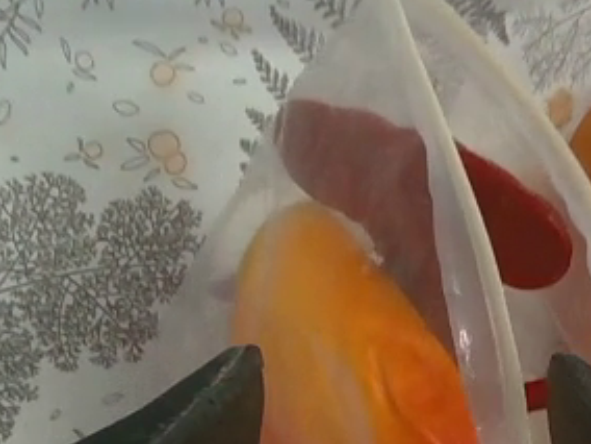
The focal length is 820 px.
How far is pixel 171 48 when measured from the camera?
0.291 m

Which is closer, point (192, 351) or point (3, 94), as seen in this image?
point (3, 94)

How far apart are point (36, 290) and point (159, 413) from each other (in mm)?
180

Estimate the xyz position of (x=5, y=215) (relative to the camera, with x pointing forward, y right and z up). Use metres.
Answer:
(0.268, -0.089, 0.002)

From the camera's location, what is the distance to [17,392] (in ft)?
0.906

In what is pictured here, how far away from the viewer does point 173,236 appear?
11.78 inches

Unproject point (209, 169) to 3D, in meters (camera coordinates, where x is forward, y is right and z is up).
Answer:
(0.304, -0.030, 0.018)

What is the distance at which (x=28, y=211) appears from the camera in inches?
10.71

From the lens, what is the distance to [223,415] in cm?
12.0

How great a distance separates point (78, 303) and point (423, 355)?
15.4cm

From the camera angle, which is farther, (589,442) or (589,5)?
(589,5)

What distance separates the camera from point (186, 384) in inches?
4.83

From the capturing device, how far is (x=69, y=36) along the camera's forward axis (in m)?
0.272

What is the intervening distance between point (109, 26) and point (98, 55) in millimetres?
10

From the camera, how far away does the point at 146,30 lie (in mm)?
286

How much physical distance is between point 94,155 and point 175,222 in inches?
1.44
